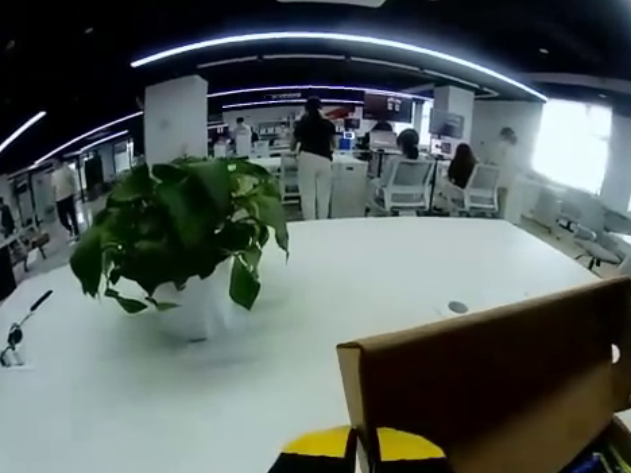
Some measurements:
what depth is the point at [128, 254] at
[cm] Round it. About 31 centimetres.
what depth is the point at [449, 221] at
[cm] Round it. About 102 centimetres.
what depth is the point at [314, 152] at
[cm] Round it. About 264 centimetres.
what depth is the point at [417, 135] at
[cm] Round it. About 234 centimetres.
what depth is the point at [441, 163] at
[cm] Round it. About 339 centimetres.
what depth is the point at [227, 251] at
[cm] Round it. About 38 centimetres.
